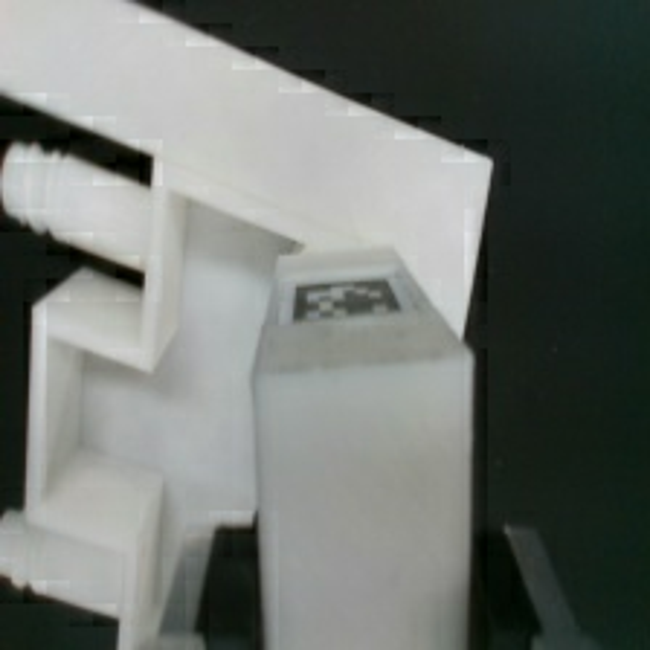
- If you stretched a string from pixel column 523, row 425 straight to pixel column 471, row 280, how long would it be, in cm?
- 5.6 cm
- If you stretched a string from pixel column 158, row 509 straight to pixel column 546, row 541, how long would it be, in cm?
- 14.6 cm
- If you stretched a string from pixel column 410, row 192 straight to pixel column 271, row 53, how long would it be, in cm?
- 5.5 cm
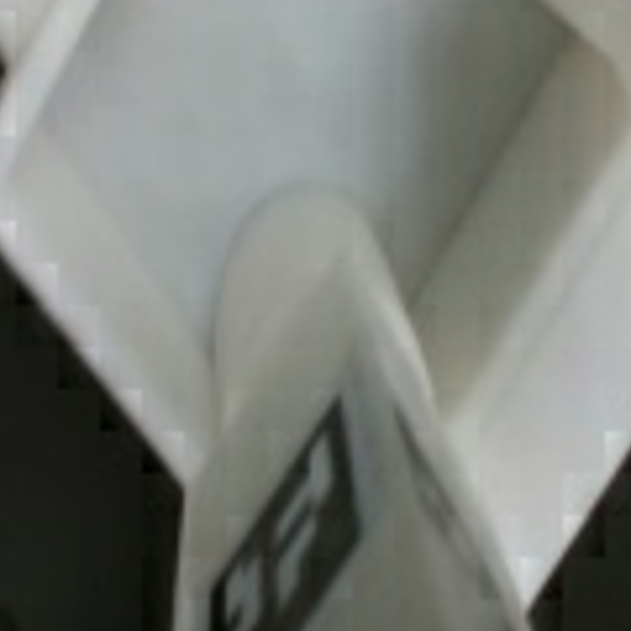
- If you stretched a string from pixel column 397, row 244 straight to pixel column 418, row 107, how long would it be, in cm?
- 1.5 cm
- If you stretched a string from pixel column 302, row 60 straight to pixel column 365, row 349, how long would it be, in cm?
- 5.1 cm
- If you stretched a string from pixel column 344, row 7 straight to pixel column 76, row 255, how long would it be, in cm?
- 5.2 cm
